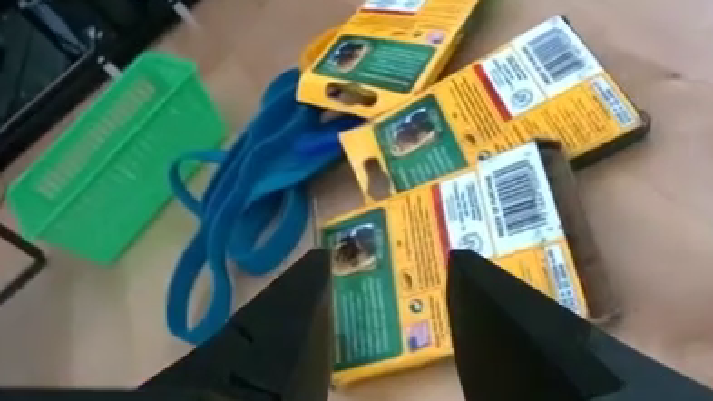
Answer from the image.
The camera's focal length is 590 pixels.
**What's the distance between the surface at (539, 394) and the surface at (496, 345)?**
1.3 centimetres

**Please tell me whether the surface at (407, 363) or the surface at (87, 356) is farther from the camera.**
The surface at (87, 356)

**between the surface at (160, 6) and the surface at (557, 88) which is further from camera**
The surface at (160, 6)

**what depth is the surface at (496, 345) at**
8.3 centimetres

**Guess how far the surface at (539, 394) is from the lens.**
7.1 centimetres

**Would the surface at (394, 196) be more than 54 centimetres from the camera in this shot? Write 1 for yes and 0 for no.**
0

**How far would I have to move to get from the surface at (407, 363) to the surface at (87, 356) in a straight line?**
20.9 centimetres

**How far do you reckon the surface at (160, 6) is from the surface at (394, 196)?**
50.3 centimetres

